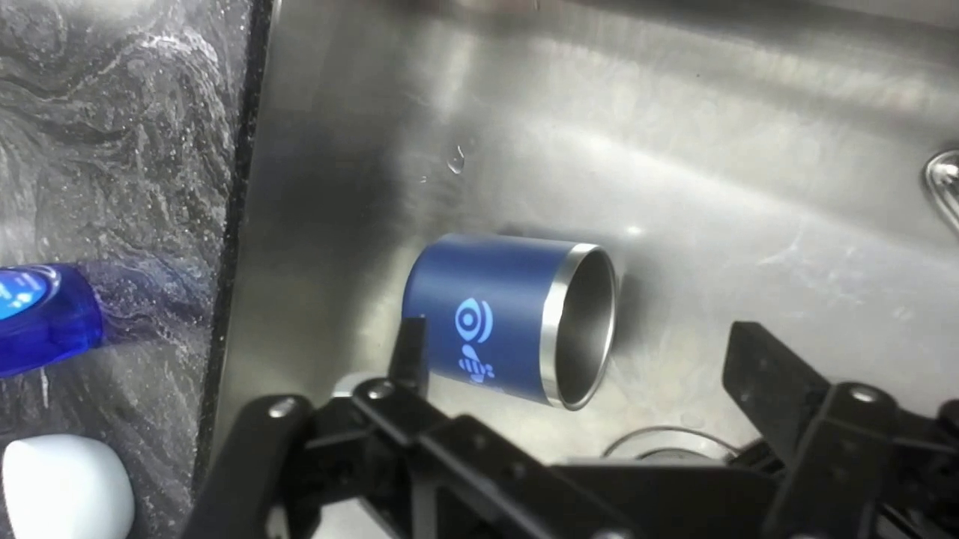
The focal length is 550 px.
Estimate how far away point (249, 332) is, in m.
0.371
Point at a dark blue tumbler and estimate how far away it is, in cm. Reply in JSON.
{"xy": [511, 294], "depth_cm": 29.9}
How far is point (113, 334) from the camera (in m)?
0.420
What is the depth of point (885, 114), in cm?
25.5
